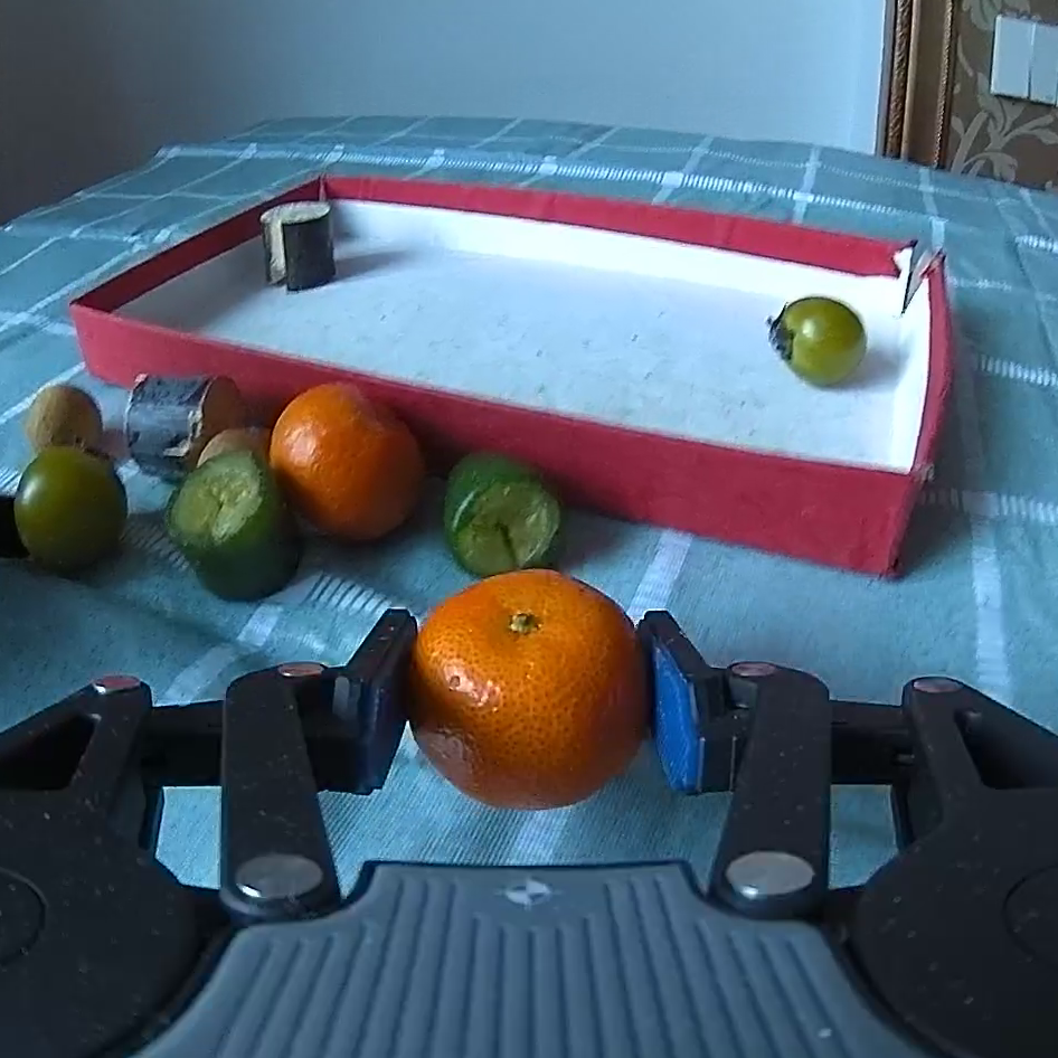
- If a radar at the camera scanned the scene, which of the small green tomato at column 823, row 340 or the orange mandarin at column 527, row 689 would give the shorter echo delay?
= the orange mandarin
- Suppose a detector swapped the horizontal pixel positions of the orange mandarin at column 527, row 689 and the small green tomato at column 823, row 340, with x growing rightward. Would the x-value it gives the orange mandarin at column 527, row 689 be too large or too small?
= too large
- Which way would a fan aimed from the small green tomato at column 823, row 340 at the dark cut cylinder at column 301, row 247 push the air, left or right as seen by the camera?
= left
- If the orange mandarin at column 527, row 689 were moved to the other side of the dark cut cylinder at column 301, row 247, which way would it travel in the picture, right or left?
= left
- If you index the photo as a matrix with rows counted from the top, does the small green tomato at column 823, row 340 sit in an earlier row than the orange mandarin at column 527, row 689?
= yes
